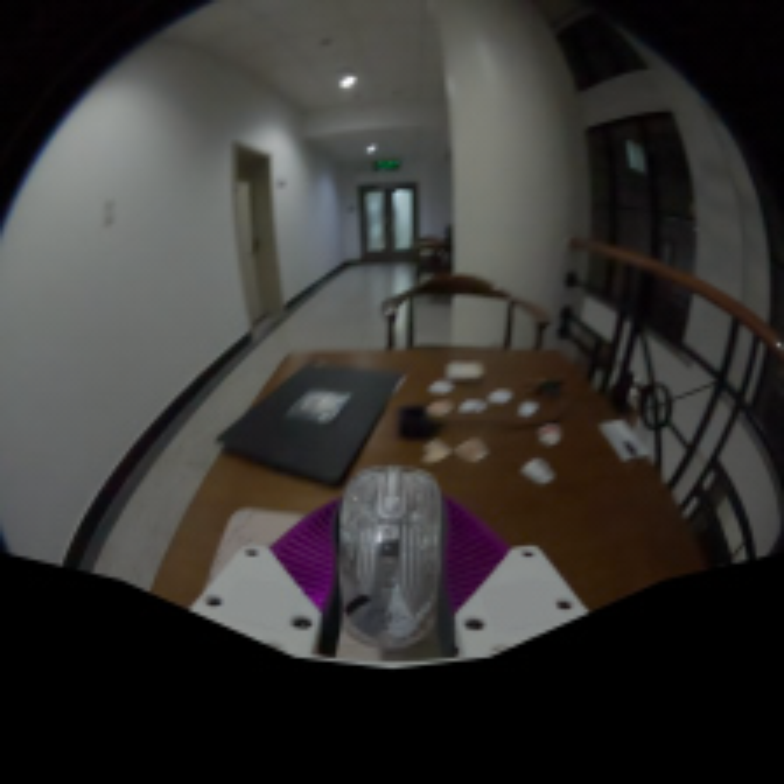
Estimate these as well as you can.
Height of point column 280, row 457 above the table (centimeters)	1.5
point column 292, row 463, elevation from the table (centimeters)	1.6
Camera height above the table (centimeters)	30.5
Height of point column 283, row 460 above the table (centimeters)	1.6
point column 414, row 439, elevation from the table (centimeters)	0.0
